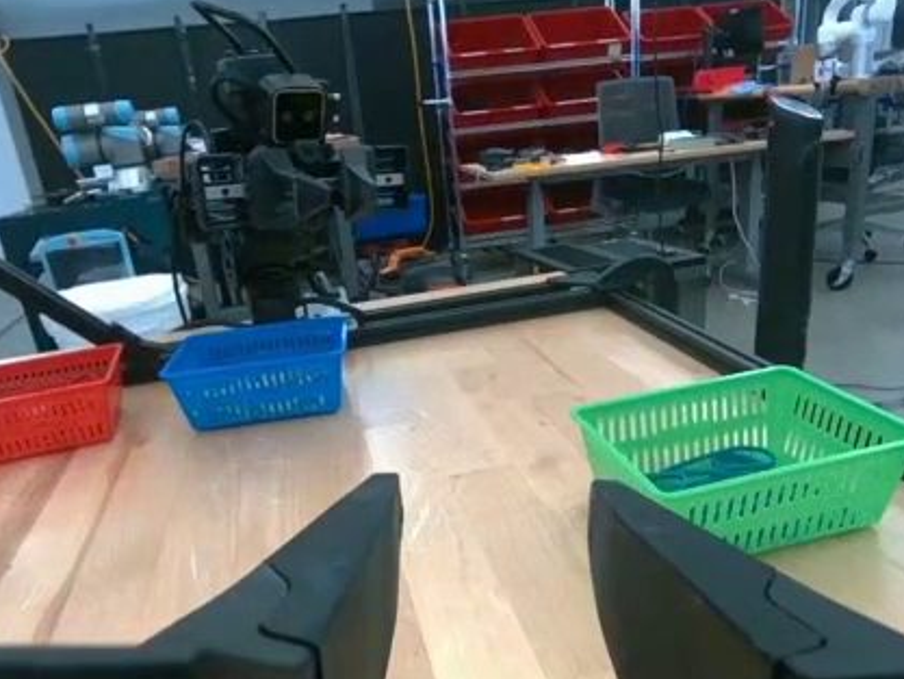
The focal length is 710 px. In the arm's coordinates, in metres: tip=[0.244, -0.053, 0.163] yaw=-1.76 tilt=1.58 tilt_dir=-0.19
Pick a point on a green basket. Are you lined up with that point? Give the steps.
Green basket: at (857, 463)
Spot straight below the gripper: below the picture
Error right in the picture ≈ 0.180 m
Error up in the picture ≈ 0.210 m
Picture right, in the arm's axes = (cos(yaw), sin(yaw)) = (cos(-1.76), sin(-1.76)) = (-0.188, -0.982)
Picture up, in the arm's axes = (-sin(yaw), cos(yaw)) = (0.982, -0.188)
Move = error right * picture right + error up * picture up = 0.180 * (-0.188, -0.982) + 0.210 * (0.982, -0.188) = (0.172, -0.216) m
Target = tip + move = (0.244, -0.053) + (0.172, -0.216) = (0.416, -0.269) m
Distance to move = sqrt(0.172^2 + (-0.216)^2) = 0.276 m
Lined up (within 0.02 m)? 0.276 >= 0.02, so no
